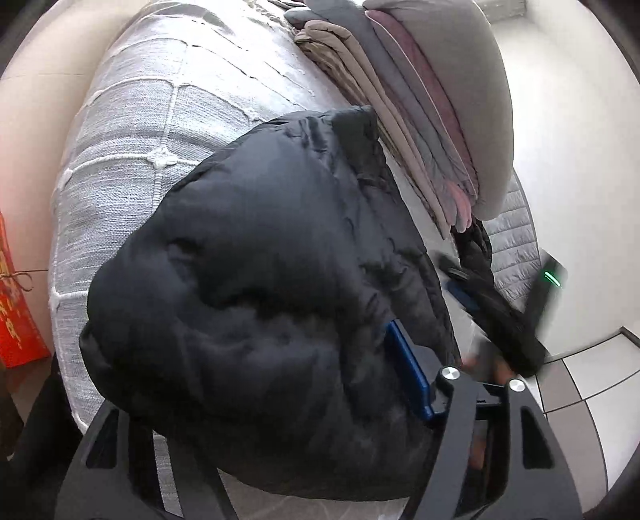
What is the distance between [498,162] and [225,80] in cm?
83.0

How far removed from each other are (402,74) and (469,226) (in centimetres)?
67.7

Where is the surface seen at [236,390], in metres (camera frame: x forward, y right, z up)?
(0.065, -0.025, -0.039)

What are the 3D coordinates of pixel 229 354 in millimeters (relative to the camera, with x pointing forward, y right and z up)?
(68, -27, -28)

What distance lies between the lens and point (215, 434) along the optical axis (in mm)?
60

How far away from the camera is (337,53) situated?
441 mm

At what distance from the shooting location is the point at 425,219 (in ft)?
2.532

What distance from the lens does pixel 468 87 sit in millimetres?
440

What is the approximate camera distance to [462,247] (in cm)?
130.6

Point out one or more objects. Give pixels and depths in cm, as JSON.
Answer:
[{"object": "grey quilted bed cover", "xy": [161, 133], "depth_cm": 12.7}, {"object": "pale cushion", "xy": [477, 81], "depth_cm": 41.2}]

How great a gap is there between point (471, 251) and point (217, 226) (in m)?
1.512

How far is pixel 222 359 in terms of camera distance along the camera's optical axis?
66 millimetres

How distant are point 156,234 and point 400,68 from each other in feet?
2.250

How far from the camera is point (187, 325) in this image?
0.064 metres

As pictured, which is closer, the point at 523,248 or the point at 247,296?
the point at 247,296

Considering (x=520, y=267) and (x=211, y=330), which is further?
(x=520, y=267)

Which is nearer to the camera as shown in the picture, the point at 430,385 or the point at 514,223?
the point at 430,385

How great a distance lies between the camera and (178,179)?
13.2 centimetres
